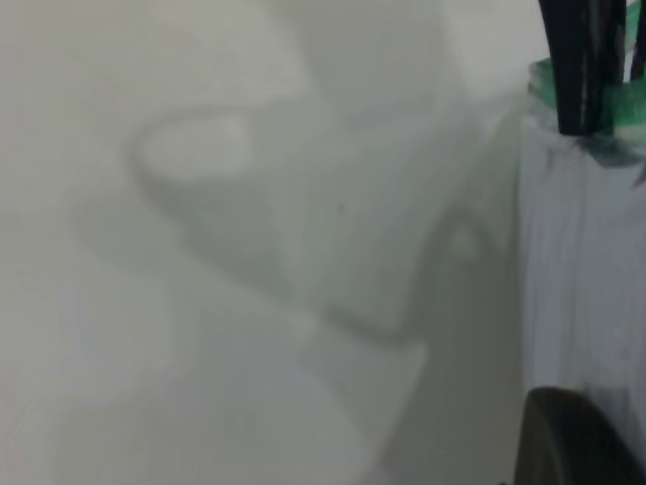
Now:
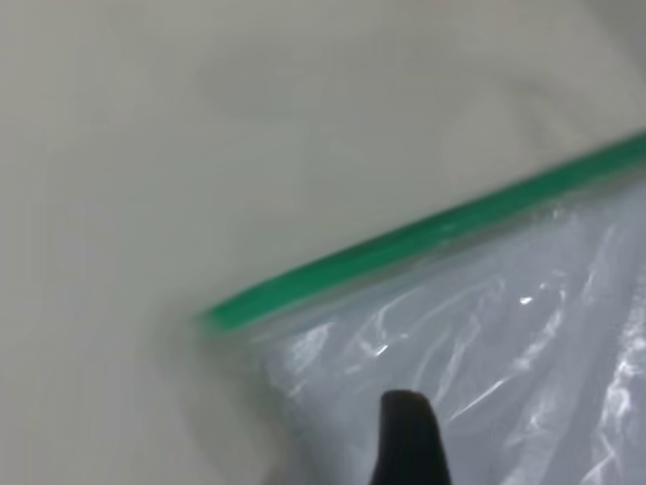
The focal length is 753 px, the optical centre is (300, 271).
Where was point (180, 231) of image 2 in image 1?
out of view
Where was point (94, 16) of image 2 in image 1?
out of view
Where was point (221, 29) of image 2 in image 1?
out of view
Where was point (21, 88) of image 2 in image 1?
out of view
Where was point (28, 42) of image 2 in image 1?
out of view
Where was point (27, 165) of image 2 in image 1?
out of view
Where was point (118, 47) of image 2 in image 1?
out of view
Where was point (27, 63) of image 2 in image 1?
out of view
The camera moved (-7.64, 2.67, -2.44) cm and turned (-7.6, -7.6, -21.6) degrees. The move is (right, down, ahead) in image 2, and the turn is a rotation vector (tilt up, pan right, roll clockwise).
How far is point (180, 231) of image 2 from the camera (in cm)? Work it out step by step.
Same point in image 1: out of view, so can't triangulate
Depth by eye ≈ 26.2 cm
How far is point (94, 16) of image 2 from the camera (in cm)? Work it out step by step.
Same point in image 1: out of view, so can't triangulate
Depth by eye ≈ 29.2 cm
